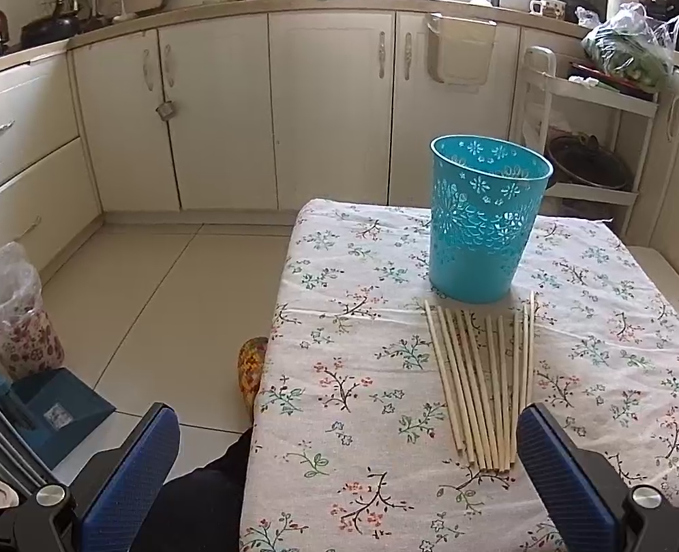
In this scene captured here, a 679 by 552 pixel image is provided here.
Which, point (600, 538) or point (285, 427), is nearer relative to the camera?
point (600, 538)

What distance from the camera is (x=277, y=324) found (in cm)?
42.1

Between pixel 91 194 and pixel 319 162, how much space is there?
0.895 metres

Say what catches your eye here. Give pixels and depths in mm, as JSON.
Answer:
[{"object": "bagged bin", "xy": [8, 310], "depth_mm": 726}, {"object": "upright turquoise basket", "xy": [482, 218], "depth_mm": 386}, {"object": "flowered tablecloth", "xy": [349, 392], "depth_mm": 347}, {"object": "blue dustpan", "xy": [63, 413], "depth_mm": 778}]

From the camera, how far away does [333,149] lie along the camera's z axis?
128.1cm

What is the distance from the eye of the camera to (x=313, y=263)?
511mm

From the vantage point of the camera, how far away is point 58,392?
82.7 cm

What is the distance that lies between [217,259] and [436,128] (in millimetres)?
801

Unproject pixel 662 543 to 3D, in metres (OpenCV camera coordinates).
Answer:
(0.058, 0.048, 0.046)

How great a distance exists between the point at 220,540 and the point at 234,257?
3.666 ft

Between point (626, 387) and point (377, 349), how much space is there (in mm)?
258

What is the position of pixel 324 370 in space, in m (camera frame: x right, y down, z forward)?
(-0.013, 0.084, 0.370)

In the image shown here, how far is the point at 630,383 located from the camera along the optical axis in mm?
335

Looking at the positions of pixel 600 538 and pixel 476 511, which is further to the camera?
pixel 476 511

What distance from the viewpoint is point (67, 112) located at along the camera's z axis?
1.179 meters

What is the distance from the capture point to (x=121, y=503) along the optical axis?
0.243 ft

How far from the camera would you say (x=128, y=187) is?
1408 millimetres

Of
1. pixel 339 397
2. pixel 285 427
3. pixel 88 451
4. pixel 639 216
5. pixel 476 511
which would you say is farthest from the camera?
pixel 639 216
